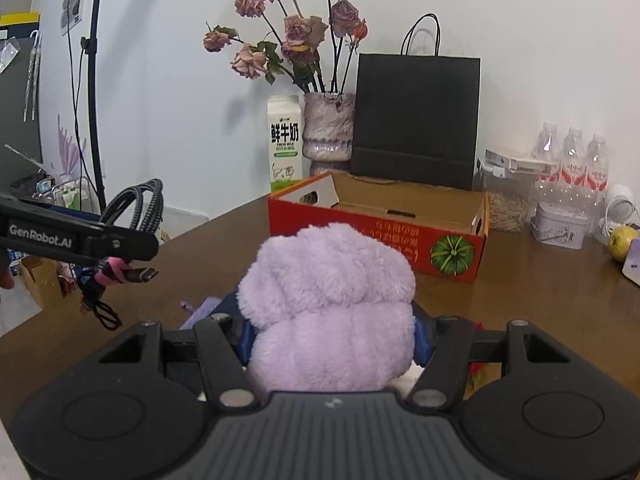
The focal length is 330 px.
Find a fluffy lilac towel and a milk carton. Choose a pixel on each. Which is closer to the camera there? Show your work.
Fluffy lilac towel: at (327, 295), depth ≈ 9.7 cm
Milk carton: at (283, 109), depth ≈ 64.5 cm
Compare the depths: 9.7 < 64.5
Closer to the camera: fluffy lilac towel
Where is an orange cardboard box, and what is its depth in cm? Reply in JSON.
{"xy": [435, 248], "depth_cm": 40.3}
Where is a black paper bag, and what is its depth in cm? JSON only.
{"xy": [415, 122], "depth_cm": 58.5}
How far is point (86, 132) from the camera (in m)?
1.28
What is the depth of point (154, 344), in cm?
7.3
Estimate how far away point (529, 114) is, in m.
0.57
